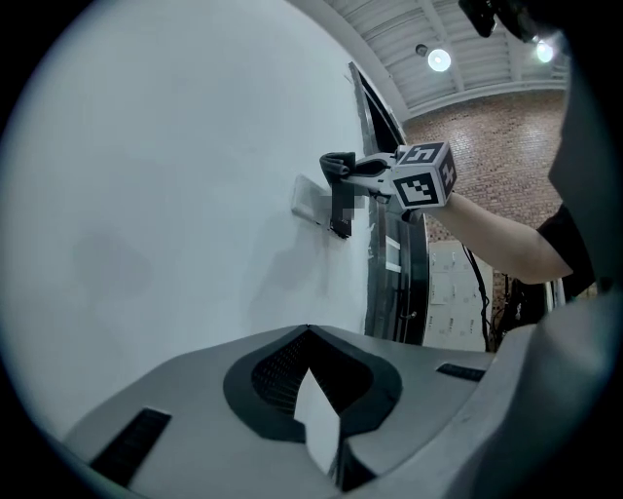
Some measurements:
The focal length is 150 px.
Depth ordering question: pixel (428, 194) in front of pixel (305, 304) relative to the camera?
A: No B: Yes
B
Can you tell how far the switch near (310, 200) is from the camera?
A: 51.9 cm B: 170.5 cm C: 28.6 cm D: 94.0 cm
C
Depth comparison between pixel (345, 151) and pixel (226, 153): which is farther?
A: pixel (345, 151) B: pixel (226, 153)
A
Determine whether pixel (274, 163) is positioned farther from the camera than pixel (417, 168).
A: Yes B: No
A
